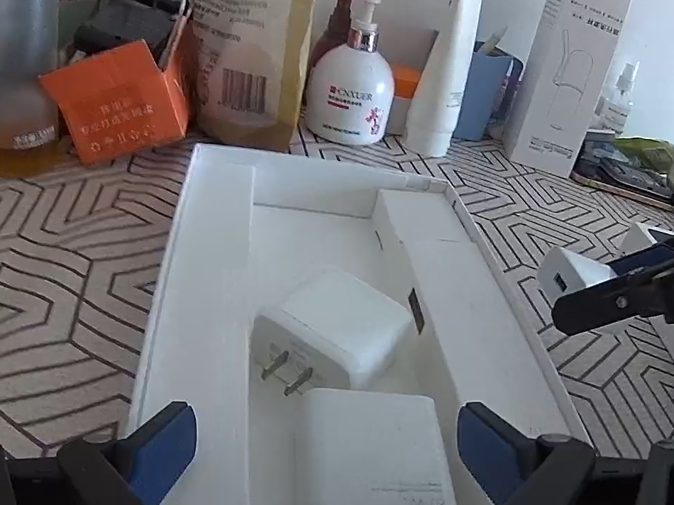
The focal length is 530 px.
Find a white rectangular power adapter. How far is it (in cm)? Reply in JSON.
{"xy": [337, 330], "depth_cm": 21.8}
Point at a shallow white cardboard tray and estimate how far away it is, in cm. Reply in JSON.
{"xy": [487, 356], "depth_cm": 22.6}
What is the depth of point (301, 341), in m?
0.21
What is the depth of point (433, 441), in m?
0.18
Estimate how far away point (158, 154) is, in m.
0.39
